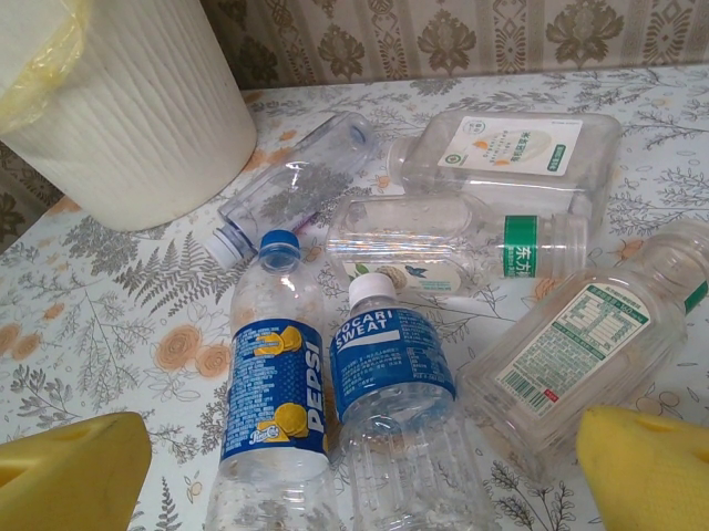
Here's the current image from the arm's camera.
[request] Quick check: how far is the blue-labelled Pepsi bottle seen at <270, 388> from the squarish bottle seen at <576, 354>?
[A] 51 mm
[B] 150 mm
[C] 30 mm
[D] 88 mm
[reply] B
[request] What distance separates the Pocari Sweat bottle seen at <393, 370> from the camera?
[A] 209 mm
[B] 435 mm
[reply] A
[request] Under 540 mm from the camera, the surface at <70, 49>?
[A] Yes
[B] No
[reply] A
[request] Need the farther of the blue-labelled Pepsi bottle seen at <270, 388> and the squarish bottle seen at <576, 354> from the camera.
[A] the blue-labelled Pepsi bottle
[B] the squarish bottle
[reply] A
